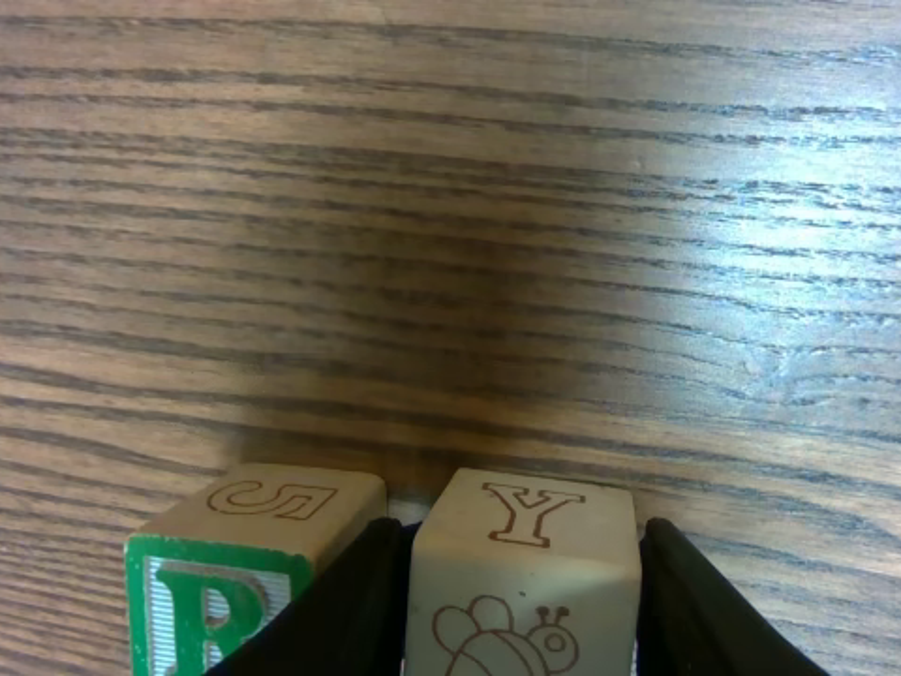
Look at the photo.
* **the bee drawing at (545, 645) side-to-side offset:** 0.2 inches to the right
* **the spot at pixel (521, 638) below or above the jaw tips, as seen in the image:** below
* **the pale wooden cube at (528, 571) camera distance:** 3.0 inches
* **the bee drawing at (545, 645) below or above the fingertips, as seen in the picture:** below
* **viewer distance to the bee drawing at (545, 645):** 3.1 inches
